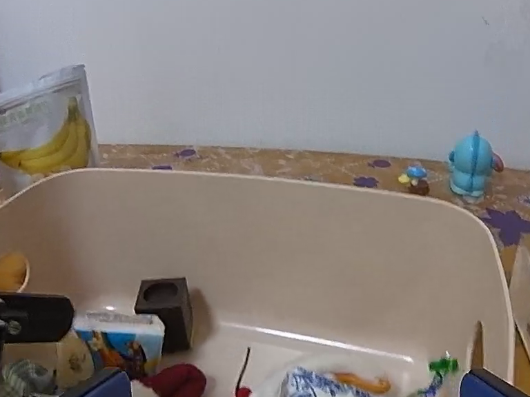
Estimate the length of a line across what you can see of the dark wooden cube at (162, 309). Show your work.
Physical size ~ 5.2 cm
Edge pixels: (160, 278), (167, 354)
Apparent size = sqrt((167 - 160)**2 + (354 - 278)**2) = 76 px
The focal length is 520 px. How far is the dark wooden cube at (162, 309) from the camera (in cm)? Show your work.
Distance = focal length * physical size / apparent size = 520 * 5.2 / 76 = 35.6 cm
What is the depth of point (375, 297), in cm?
32.8
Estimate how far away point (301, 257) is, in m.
0.33
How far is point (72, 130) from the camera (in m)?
0.49
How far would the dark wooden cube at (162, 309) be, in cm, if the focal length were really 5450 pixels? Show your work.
Distance = focal length * physical size / apparent size = 5450 * 5.2 / 76 = 372.9 cm
